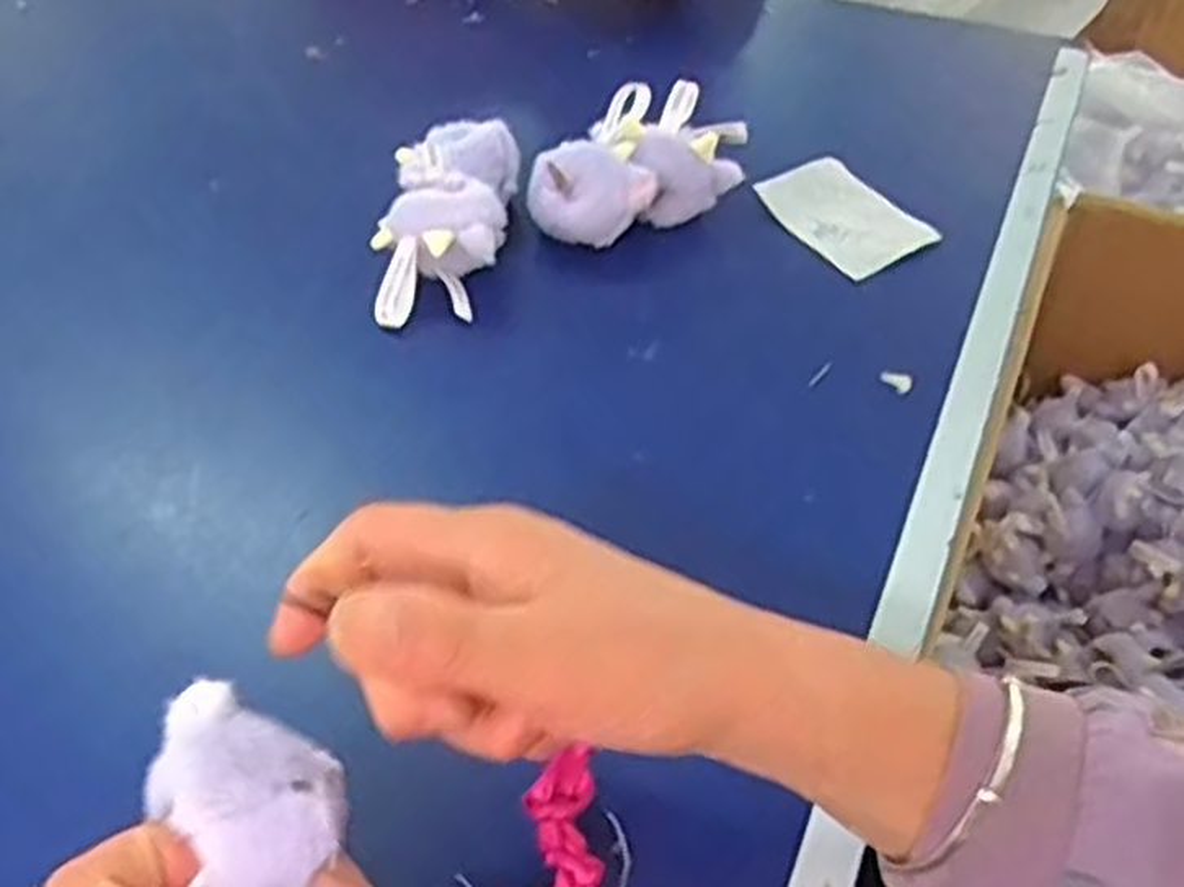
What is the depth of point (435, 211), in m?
0.551
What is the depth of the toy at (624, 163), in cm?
59.6
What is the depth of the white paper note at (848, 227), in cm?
61.3
